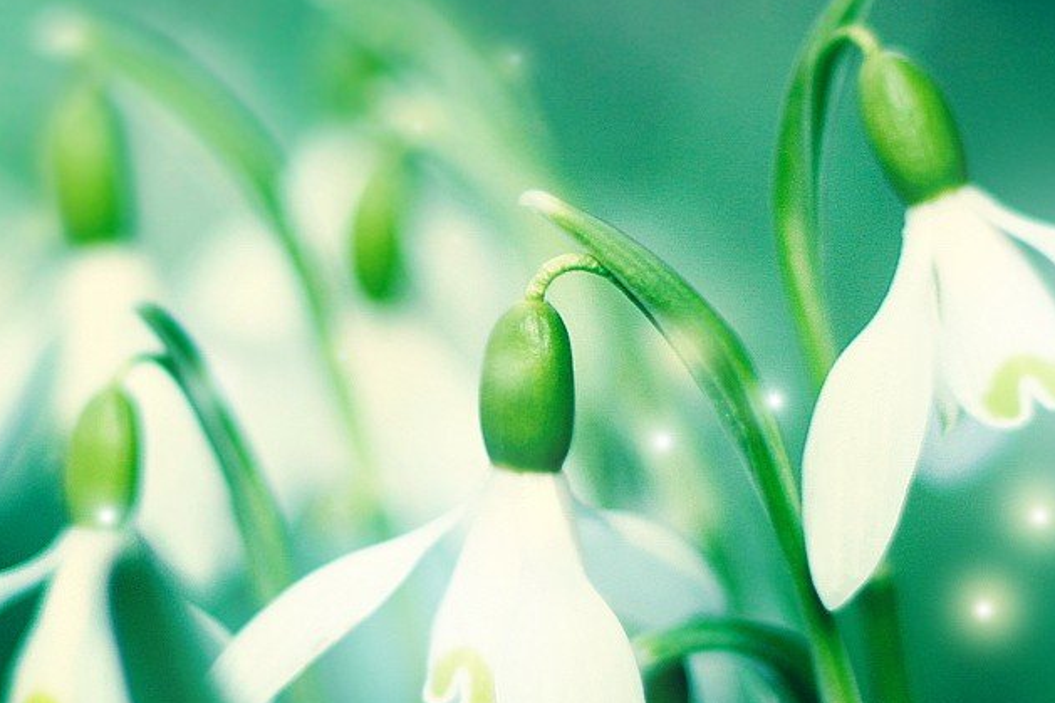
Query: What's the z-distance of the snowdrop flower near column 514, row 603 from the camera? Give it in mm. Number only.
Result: 117
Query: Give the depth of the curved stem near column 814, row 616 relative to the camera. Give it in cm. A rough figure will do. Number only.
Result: 13
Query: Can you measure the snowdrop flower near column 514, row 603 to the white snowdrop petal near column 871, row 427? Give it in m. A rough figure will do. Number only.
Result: 0.02
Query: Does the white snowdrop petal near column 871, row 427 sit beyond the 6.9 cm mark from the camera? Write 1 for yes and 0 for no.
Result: 1
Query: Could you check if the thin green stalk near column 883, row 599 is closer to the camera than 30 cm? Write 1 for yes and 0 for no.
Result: 1
